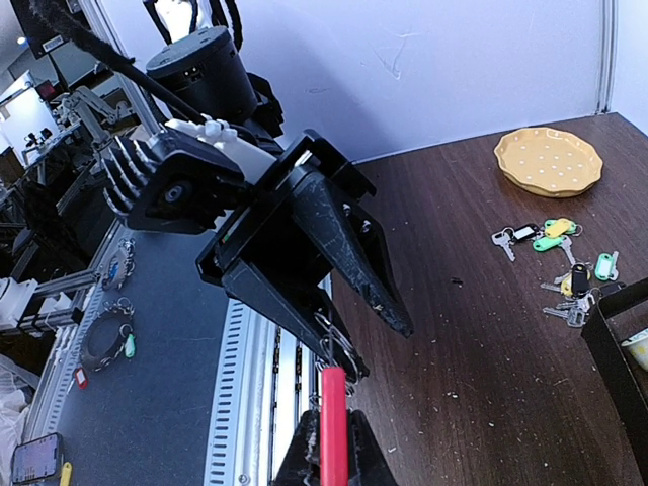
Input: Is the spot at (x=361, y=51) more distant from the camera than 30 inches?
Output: No
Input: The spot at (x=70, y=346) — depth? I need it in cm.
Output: Approximately 52.1 centimeters.
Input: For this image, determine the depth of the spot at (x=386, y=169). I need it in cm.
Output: It's roughly 62.1 centimeters from the lens.
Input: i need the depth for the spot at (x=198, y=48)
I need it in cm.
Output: Depth: 16.2 centimeters.
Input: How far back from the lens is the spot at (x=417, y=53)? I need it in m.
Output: Maybe 0.581 meters.
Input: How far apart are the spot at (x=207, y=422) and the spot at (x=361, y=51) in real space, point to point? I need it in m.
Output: Close to 0.656 meters.
